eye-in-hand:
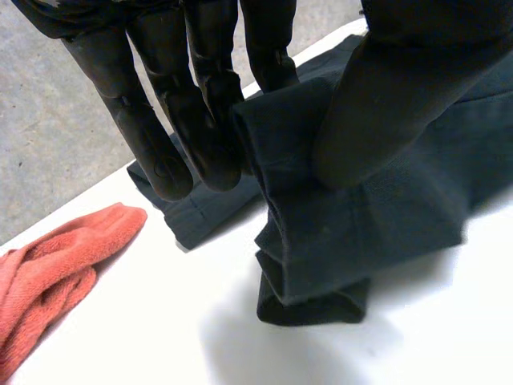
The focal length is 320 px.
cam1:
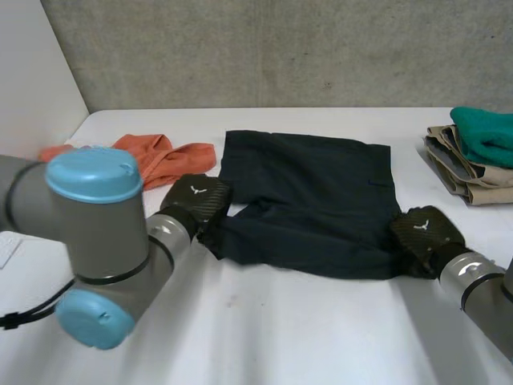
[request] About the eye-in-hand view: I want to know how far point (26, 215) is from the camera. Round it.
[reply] 0.57 m.
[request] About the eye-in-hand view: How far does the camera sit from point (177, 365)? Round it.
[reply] 0.20 m.
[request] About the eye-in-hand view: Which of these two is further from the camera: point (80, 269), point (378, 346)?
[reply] Point (80, 269).
